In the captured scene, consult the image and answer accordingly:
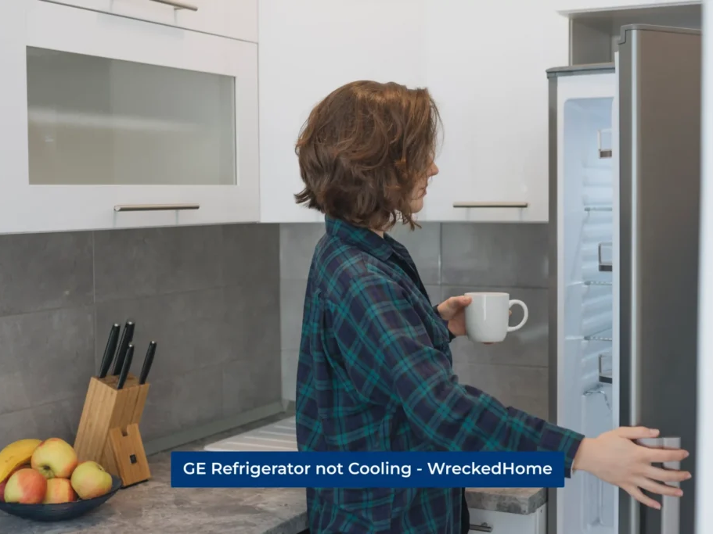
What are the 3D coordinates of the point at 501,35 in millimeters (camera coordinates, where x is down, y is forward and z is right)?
(-485, 1824, 303)

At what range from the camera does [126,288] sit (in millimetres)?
2015

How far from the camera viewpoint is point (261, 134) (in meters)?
1.94

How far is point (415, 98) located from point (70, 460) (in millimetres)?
906

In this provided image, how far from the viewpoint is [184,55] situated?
171 centimetres

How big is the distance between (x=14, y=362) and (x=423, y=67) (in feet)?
3.45

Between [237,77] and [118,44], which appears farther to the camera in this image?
[237,77]

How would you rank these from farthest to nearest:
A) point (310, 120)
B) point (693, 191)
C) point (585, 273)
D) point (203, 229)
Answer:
point (203, 229) → point (585, 273) → point (310, 120) → point (693, 191)

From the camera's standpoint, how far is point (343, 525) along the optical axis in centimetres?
139

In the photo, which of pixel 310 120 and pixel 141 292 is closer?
pixel 310 120

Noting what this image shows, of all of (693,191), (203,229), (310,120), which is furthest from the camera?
(203,229)

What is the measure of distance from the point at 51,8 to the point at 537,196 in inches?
38.9

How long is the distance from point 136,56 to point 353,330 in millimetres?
710

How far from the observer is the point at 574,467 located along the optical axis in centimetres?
113

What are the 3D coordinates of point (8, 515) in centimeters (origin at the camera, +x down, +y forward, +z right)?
(46, 162, -64)

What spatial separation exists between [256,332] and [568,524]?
3.40ft

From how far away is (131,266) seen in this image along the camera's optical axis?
203cm

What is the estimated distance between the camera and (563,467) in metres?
1.13

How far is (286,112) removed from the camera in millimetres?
1919

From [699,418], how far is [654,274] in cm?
66

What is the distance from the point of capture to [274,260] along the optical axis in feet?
8.24

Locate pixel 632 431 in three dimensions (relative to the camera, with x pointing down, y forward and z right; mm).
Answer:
(186, 978, 311)

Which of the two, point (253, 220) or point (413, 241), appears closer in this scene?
point (253, 220)
